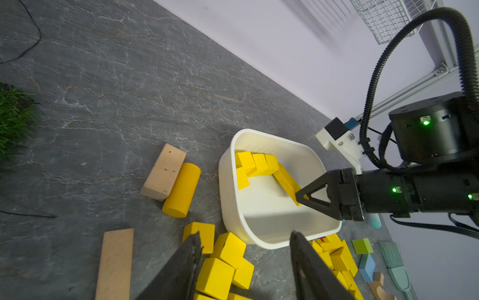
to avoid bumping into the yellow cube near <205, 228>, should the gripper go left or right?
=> right
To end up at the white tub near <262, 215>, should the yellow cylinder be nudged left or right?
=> right
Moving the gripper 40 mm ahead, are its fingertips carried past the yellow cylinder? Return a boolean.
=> False
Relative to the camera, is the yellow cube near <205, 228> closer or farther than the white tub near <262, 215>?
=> closer
